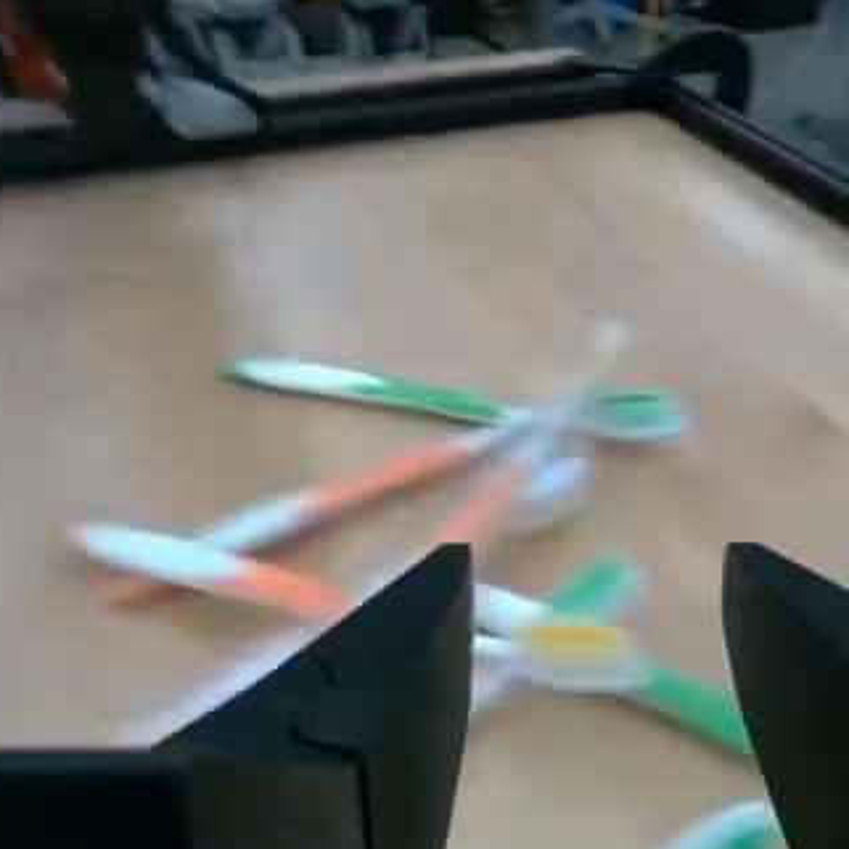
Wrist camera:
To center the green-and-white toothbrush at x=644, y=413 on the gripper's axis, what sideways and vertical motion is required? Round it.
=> You'd move 3 cm to the right and 5 cm down.
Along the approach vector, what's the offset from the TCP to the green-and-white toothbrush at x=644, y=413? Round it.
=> 19 cm from the fingertips.
